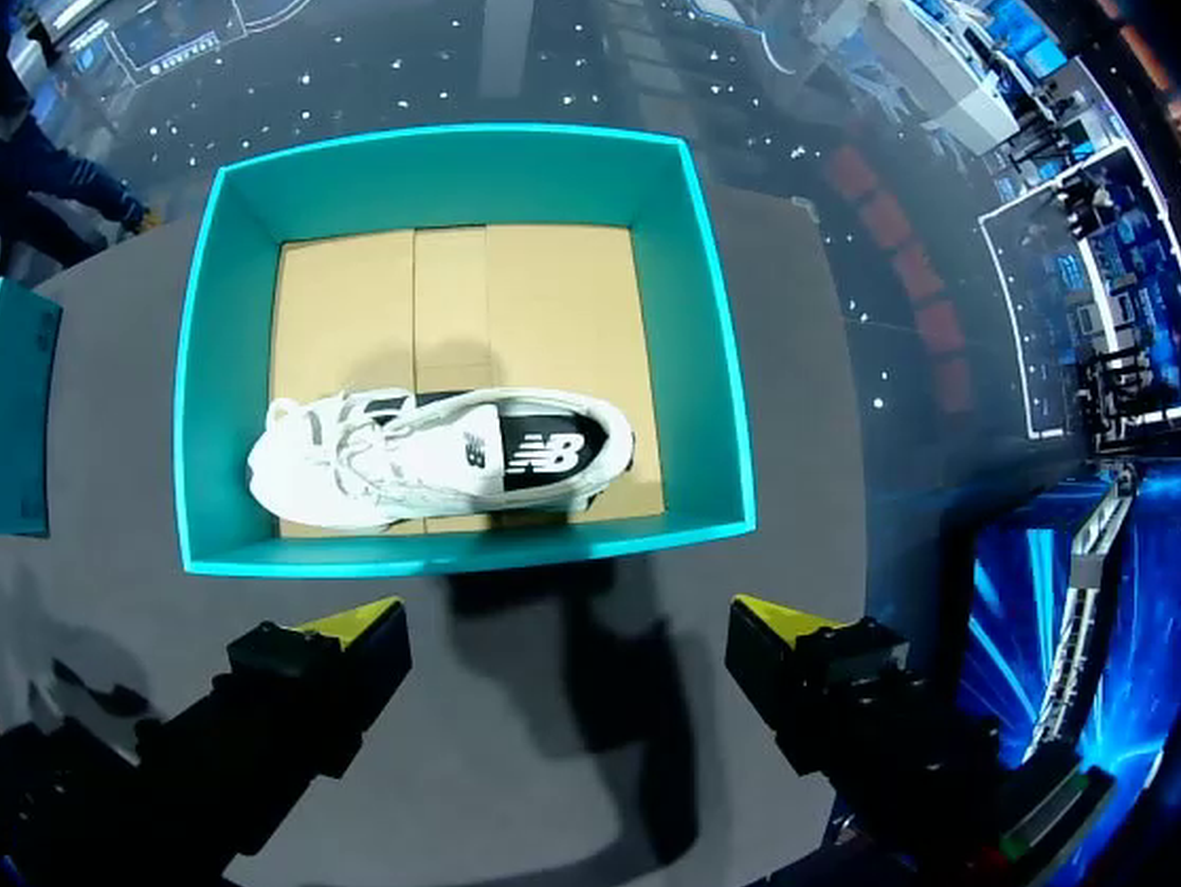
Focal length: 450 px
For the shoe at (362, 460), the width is 7.5 cm.
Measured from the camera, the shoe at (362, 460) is 27.1 cm away.
